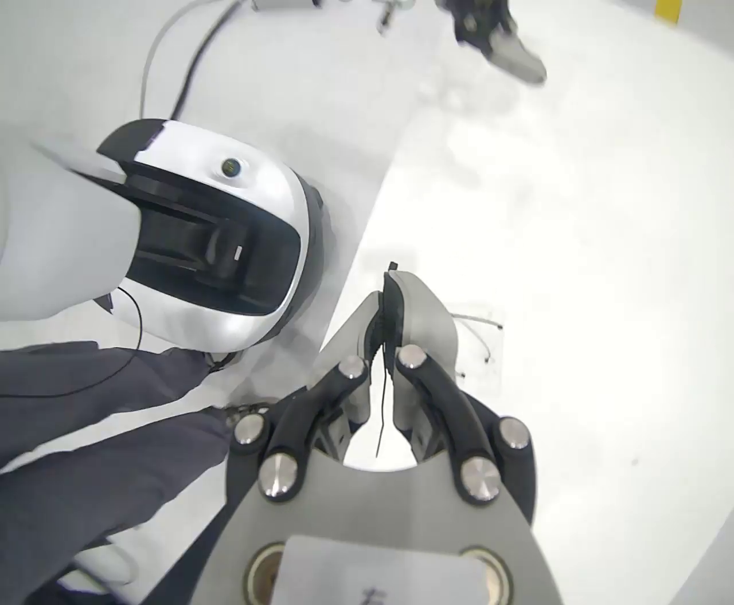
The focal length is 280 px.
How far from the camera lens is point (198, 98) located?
3.374 ft

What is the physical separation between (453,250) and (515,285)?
81mm

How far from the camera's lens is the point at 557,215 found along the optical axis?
1.027 feet

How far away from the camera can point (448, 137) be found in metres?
0.32

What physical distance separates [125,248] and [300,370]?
79.6cm

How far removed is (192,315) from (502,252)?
77.1 centimetres

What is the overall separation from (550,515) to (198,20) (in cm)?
181.7

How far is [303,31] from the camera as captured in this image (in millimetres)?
1005

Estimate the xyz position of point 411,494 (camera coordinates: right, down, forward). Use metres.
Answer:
(0.007, 0.043, 0.056)

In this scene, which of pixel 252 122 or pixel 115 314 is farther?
pixel 252 122

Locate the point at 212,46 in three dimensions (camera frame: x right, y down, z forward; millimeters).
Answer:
(-674, -965, 1015)

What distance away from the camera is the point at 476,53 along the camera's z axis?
312mm

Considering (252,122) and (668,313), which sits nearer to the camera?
(668,313)

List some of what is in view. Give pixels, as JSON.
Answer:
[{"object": "clear plastic bag", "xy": [480, 334]}, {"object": "thin black zip tie", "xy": [383, 403]}]

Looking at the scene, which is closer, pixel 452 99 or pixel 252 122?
pixel 452 99

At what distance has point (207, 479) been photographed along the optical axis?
1.11 metres

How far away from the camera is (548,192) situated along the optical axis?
1.027 feet

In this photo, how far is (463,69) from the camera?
31.5cm
